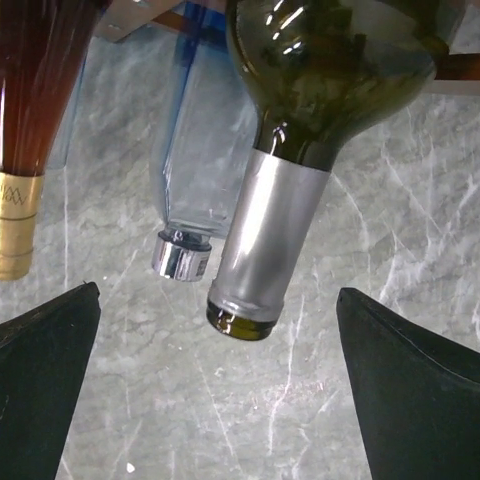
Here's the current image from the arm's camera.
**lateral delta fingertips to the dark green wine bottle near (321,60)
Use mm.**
31mm right

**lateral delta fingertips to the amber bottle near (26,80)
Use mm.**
94mm left

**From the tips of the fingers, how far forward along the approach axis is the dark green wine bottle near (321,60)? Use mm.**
39mm

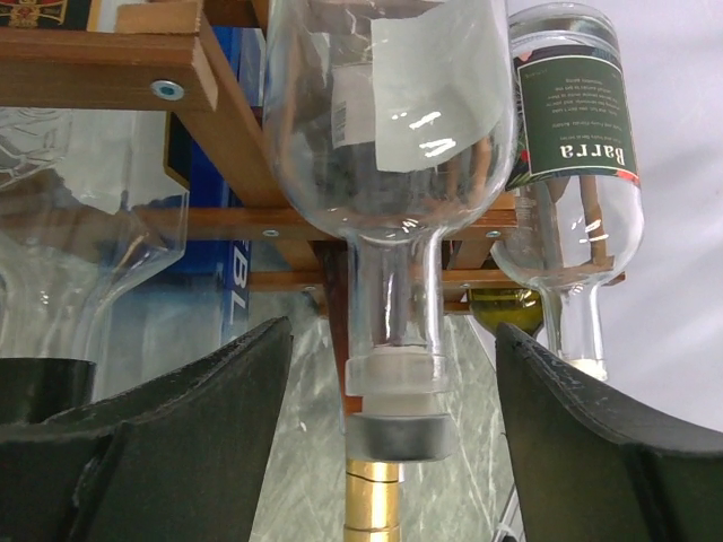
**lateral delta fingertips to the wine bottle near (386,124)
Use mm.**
2mm left

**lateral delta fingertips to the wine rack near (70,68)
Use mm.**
76mm left

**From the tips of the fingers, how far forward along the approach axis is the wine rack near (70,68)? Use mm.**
29mm

